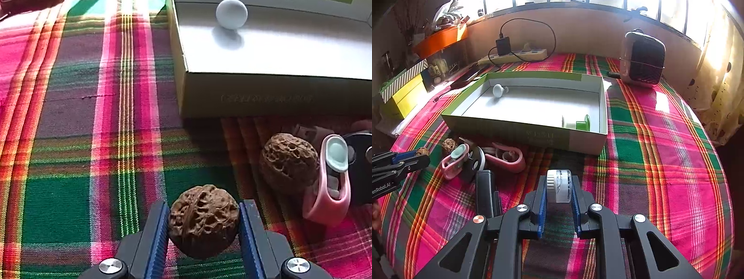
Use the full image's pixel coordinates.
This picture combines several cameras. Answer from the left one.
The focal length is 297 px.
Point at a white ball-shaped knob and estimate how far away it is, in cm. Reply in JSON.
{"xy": [230, 13], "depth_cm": 22.7}
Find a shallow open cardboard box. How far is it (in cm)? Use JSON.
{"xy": [298, 94], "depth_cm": 17.1}
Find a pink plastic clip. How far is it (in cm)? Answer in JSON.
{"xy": [329, 191], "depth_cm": 13.7}
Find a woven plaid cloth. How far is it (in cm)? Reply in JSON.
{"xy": [9, 143], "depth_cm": 15.1}
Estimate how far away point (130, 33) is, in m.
0.224
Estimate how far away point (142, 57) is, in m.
0.208
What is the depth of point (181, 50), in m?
0.163
